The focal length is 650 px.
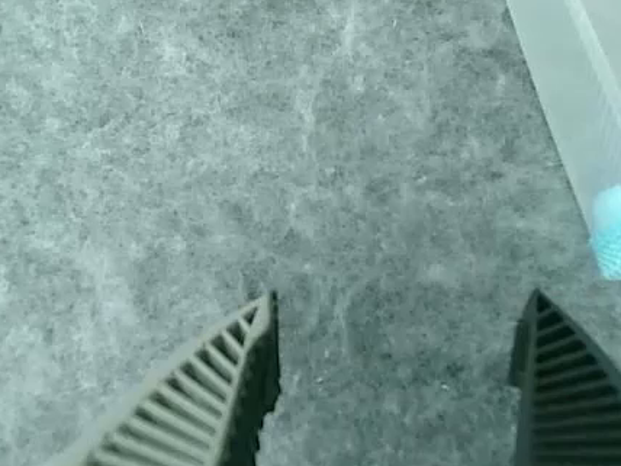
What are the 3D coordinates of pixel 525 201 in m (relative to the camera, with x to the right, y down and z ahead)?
(0.056, -0.008, 0.168)

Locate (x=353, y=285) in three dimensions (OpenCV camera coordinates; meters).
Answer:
(0.011, 0.013, 0.168)

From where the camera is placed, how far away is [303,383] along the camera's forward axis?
0.163 metres

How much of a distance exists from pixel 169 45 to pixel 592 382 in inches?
5.78

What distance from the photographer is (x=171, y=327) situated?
17.2cm

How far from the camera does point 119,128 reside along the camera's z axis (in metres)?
0.188

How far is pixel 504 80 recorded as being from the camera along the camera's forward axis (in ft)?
0.583

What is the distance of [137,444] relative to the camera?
0.095 m

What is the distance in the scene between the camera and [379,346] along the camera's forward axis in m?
0.163

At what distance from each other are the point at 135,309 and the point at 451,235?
0.085 meters

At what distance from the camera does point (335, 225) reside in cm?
17.3

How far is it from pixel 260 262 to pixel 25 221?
66 millimetres

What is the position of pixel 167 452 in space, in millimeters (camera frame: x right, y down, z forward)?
(-20, 31, 95)

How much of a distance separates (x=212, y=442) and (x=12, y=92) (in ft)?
0.461

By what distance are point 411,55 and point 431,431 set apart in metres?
0.101

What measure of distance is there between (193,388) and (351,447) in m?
0.066

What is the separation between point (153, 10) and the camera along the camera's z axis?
196 mm

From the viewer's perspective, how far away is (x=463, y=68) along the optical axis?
18.0cm
